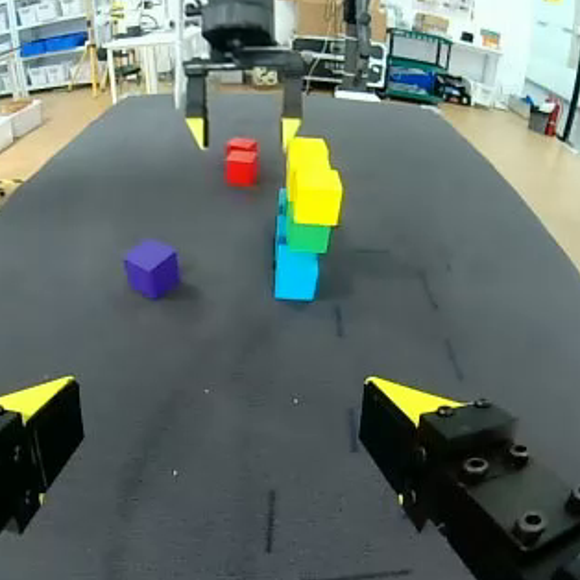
From this photo, how wide is the purple cube (metres)? I'd put it at 0.043 metres.
Identify whichever of the red cubes and the purple cube lies farther from the camera. The red cubes, by depth.
How far off is the red cubes at (241,163) from the purple cube at (152,265) (metres)? Close to 0.195 metres.
